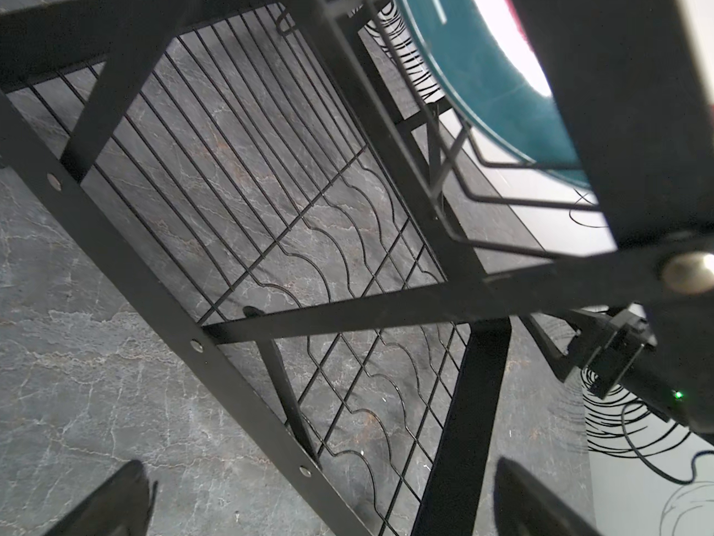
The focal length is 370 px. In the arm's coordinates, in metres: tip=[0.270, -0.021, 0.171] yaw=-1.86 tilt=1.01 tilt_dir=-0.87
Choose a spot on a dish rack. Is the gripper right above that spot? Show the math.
Dish rack: pixel (203, 130)
Spot straight below the gripper: (128, 433)
Gap right in the picture ≈ 0.022 m
Gap up in the picture ≈ 0.200 m
Picture right, in the arm's axes = (cos(yaw), sin(yaw)) = (cos(-1.86), sin(-1.86)) = (-0.285, -0.958)
Picture up, in the arm's axes = (-sin(yaw), cos(yaw)) = (0.958, -0.285)
Move = gap right × picture right + gap up × picture up = 0.022 × (-0.285, -0.958) + 0.200 × (0.958, -0.285) = (0.185, -0.078) m
Target = tip + move = (0.270, -0.021) + (0.185, -0.078) = (0.455, -0.099) m
Distance to move = √(0.185² + (-0.078)²) = 0.201 m
Lined up (within 0.02 m)? 0.201 ≥ 0.02, so no
